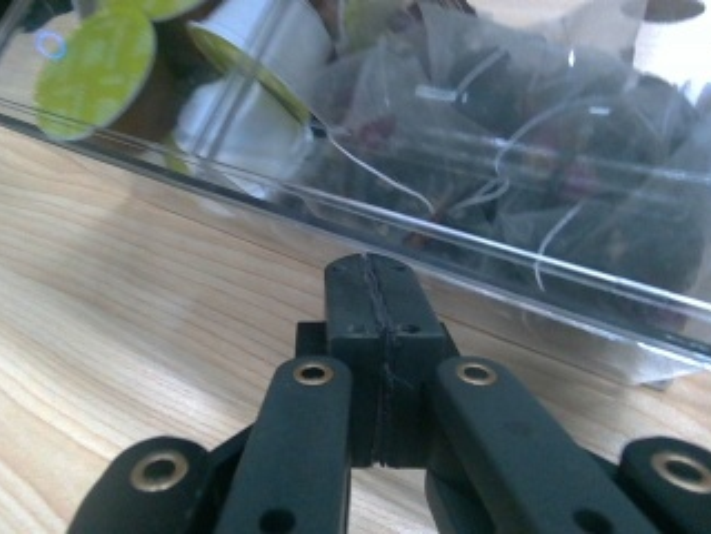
Input: i need the depth for the spot at (658, 38)
Use meters. Digits only.
Output: 0.156
Input: Where in the image do you see a green lid, and how far from the camera (in meters)?
Output: (96, 72), 0.157 m
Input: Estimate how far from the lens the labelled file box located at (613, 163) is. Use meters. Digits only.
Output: Not in view.
Input: What's the depth to the spot at (392, 503)? Use meters. Digits only.
Output: 0.145
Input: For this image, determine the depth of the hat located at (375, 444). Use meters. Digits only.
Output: Not found.
